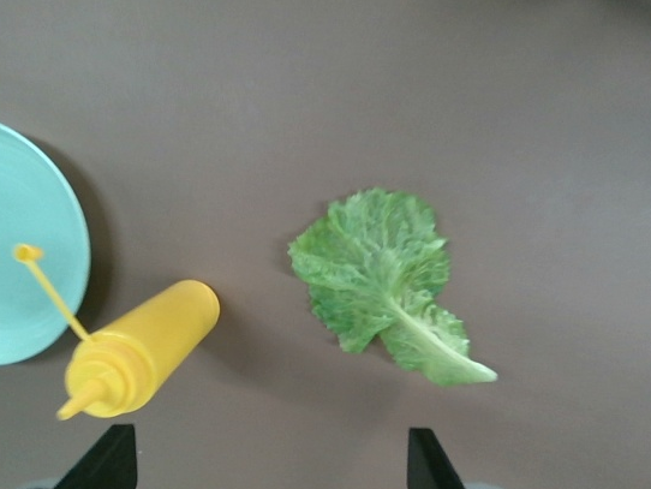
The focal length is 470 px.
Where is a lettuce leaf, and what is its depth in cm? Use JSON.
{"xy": [371, 261], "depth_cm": 34.7}
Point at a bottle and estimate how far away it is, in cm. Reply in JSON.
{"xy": [124, 362], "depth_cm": 23.4}
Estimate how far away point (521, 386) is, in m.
0.370
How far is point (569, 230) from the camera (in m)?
0.347
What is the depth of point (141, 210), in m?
0.371
